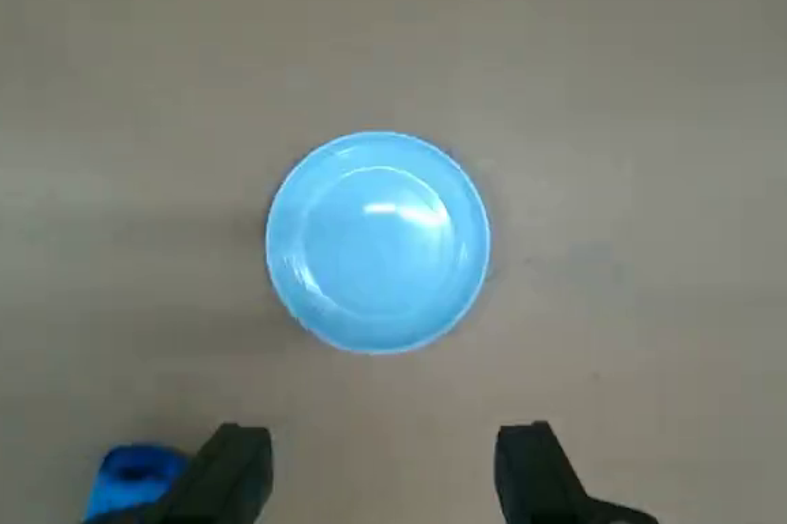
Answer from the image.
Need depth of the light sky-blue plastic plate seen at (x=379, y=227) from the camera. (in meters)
Roughly 0.486 meters.

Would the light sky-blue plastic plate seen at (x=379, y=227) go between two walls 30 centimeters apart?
yes

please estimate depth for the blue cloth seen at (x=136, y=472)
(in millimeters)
It's 460 millimeters away.

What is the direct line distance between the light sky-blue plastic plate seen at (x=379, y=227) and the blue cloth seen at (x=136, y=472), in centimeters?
That's roughly 30.5 centimeters.

